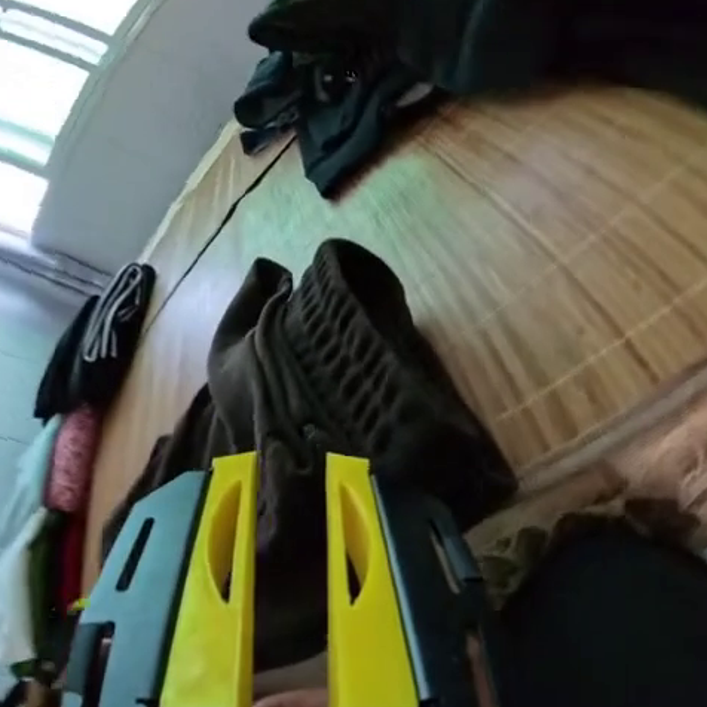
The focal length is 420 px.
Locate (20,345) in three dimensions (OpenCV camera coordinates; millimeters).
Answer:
(-2207, -210, 2279)

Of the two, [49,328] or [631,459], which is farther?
[49,328]

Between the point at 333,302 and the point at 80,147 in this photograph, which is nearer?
the point at 333,302

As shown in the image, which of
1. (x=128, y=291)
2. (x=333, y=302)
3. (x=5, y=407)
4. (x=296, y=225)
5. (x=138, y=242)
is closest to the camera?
(x=333, y=302)

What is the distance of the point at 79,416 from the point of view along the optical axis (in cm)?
117.0

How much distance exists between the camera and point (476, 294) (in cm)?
32.1

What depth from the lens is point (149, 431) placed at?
2.542 feet

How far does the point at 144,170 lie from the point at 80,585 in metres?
2.449

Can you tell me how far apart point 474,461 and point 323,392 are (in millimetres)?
94

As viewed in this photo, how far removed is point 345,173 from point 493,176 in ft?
0.874

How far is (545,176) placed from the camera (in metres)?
0.324

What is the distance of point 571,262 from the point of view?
0.271 meters

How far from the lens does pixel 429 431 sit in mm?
190

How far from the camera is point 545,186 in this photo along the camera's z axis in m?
0.319

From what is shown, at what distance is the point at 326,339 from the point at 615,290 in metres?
0.184

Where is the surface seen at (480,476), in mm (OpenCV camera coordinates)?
(64, 57, 195)

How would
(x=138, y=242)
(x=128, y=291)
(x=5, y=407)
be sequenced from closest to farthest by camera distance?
1. (x=128, y=291)
2. (x=5, y=407)
3. (x=138, y=242)

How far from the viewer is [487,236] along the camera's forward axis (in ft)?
1.116

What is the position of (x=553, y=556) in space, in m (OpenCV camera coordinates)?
(0.124, 0.111, 0.214)

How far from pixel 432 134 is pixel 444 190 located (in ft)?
0.402

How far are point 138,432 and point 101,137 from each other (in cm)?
233.1

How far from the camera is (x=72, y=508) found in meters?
0.979

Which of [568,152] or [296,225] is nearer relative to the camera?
[568,152]
